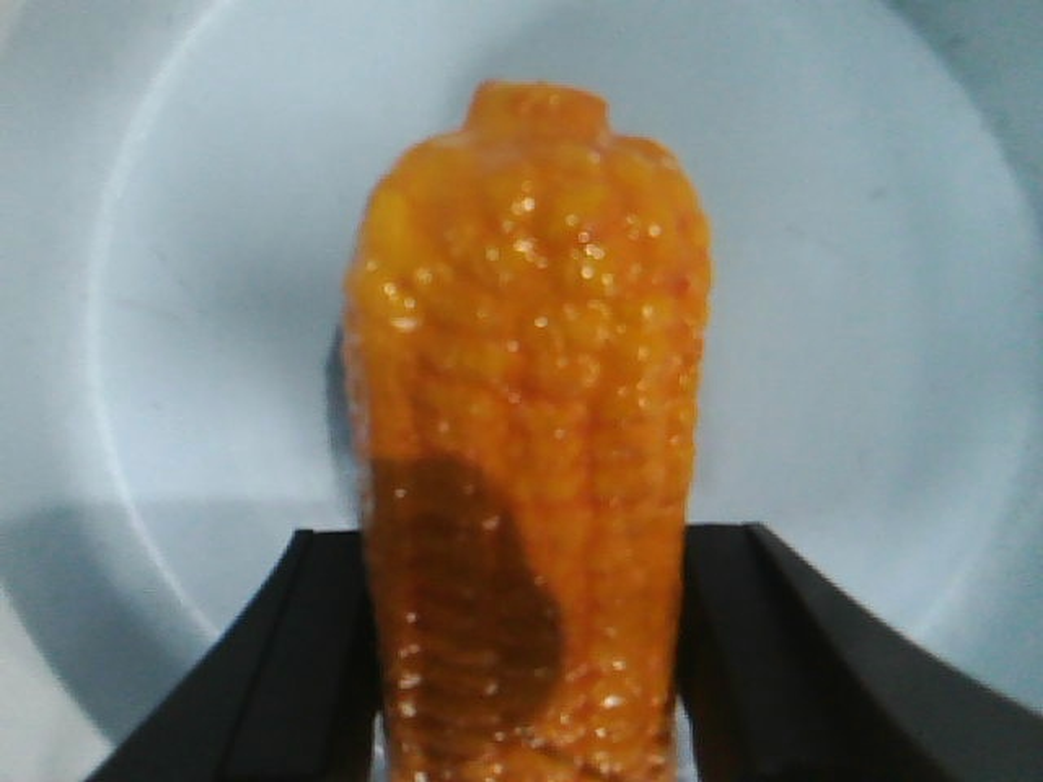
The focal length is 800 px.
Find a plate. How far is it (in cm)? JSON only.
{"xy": [198, 147], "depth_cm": 12.9}
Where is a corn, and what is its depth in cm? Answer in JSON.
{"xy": [527, 285], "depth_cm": 8.1}
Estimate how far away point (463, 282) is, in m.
0.081
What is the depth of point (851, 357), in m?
0.131
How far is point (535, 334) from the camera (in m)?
0.082
